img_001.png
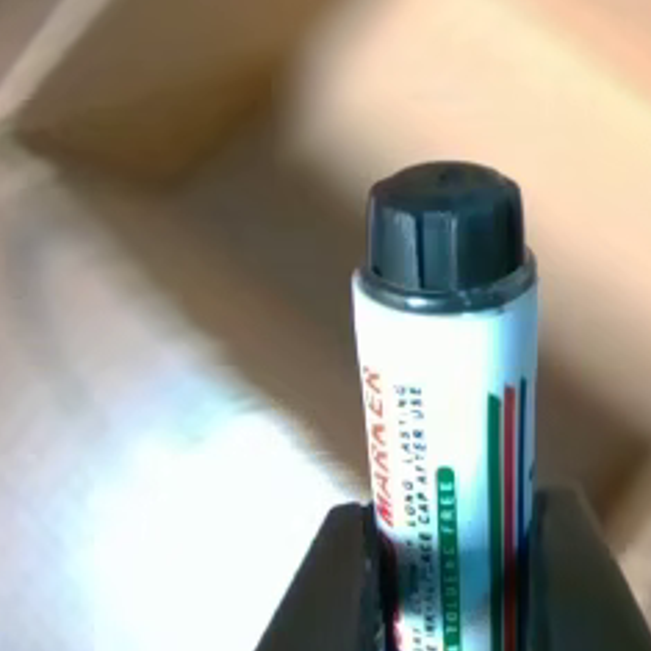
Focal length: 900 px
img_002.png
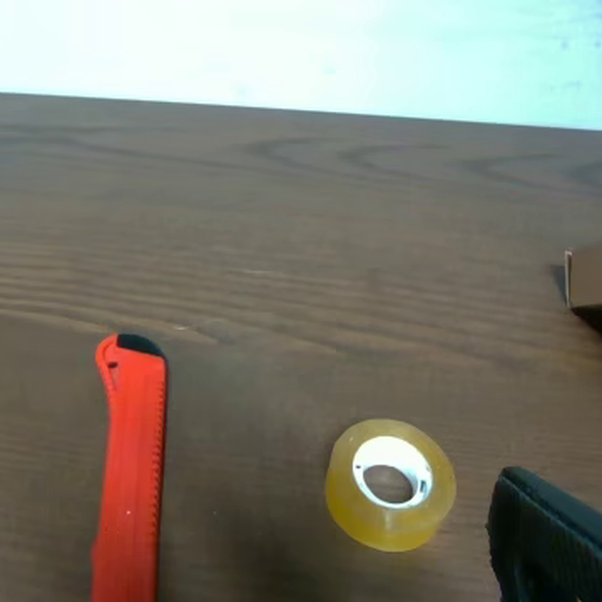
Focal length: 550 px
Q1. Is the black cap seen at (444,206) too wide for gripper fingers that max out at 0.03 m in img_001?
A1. no

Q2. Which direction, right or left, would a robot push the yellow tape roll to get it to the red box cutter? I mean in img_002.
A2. left

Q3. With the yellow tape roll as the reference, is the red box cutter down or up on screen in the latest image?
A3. up

